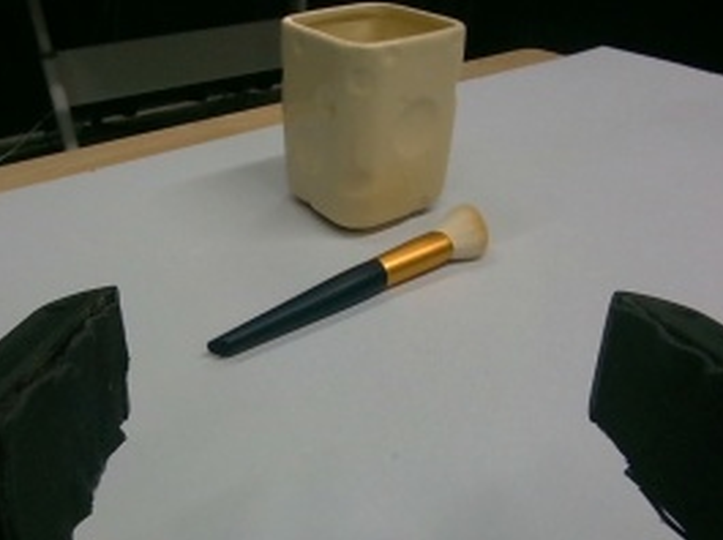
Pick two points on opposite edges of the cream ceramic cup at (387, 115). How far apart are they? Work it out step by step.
Physical size ≈ 9.9 cm
Edges: (285, 115), (454, 115)
Apparent size = 454 − 285 = 169 px
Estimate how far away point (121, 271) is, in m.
0.330
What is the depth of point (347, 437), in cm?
23.7
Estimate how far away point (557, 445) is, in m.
0.234
